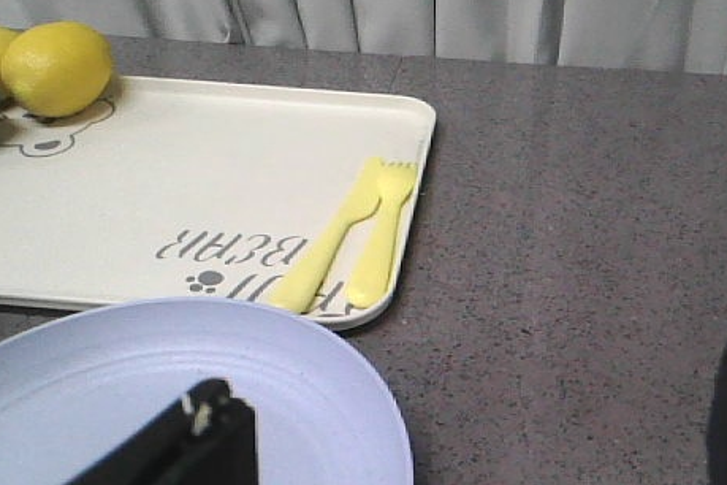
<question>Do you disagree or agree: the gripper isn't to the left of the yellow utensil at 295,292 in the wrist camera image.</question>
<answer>Agree</answer>
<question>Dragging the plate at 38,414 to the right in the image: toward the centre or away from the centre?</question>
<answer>Toward the centre</answer>
